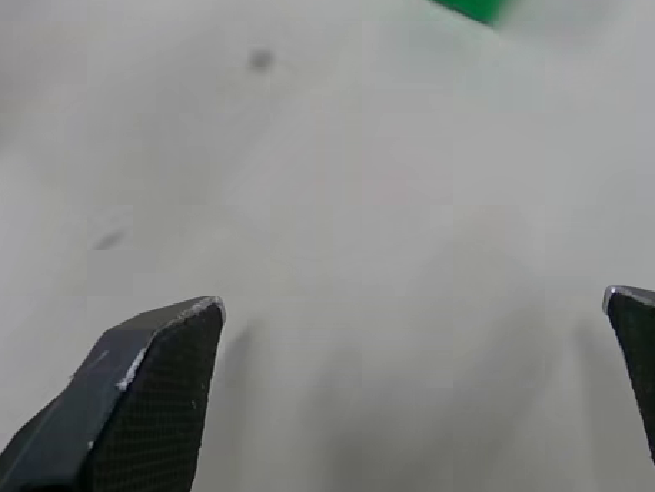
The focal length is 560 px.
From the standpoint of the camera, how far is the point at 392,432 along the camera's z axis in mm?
110

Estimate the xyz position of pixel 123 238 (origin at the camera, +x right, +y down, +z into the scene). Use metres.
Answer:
(-0.047, -0.002, 0.133)

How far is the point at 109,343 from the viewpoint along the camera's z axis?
0.074 meters

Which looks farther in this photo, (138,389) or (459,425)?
(459,425)

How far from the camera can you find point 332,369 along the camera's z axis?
11.7 cm

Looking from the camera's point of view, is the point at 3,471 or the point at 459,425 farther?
the point at 459,425

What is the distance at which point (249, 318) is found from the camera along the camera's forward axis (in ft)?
0.401

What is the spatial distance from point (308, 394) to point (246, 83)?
0.279ft

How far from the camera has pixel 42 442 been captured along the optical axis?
0.060m

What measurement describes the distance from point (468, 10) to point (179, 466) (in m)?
0.141

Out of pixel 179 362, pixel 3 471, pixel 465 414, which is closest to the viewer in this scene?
pixel 3 471

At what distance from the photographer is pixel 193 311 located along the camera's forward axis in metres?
0.090

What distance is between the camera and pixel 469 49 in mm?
157

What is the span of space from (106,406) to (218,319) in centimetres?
3.7

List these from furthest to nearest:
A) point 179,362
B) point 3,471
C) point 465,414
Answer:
point 465,414, point 179,362, point 3,471

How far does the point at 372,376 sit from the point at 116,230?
69mm

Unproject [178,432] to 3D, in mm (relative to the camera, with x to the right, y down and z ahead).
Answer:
(-21, 26, 79)

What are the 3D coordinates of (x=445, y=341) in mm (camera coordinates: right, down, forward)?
(25, 20, 117)

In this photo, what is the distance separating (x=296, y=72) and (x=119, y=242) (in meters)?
0.065

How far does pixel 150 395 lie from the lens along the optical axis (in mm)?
71

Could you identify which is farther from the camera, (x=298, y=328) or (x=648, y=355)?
(x=298, y=328)

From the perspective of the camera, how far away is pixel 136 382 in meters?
0.067
